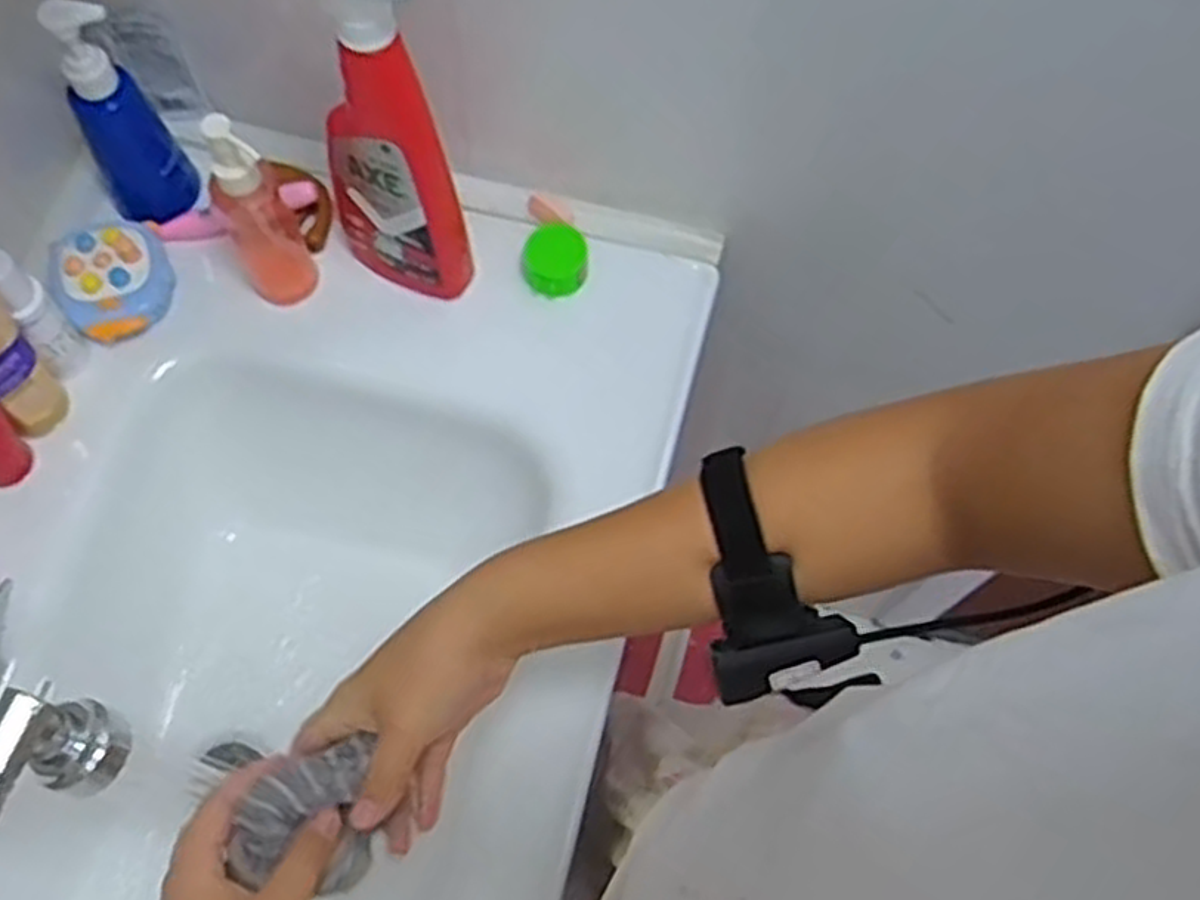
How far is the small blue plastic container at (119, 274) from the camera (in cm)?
74.0
